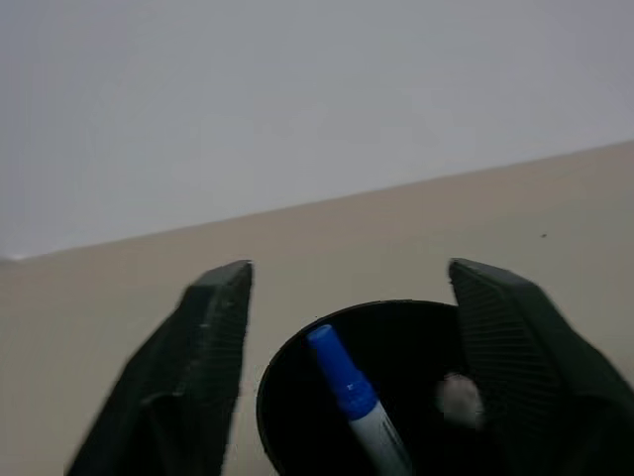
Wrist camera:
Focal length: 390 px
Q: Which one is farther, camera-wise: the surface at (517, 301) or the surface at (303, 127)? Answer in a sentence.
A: The surface at (303, 127), it's more distant.
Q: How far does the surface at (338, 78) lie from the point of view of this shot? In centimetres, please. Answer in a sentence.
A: The depth is 51.9 cm.
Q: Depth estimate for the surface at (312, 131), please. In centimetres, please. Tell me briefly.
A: Close to 54.6 cm.
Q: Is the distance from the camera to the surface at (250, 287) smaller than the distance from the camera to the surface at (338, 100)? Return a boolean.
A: True
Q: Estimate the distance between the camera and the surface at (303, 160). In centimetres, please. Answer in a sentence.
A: It's about 56.2 cm away.
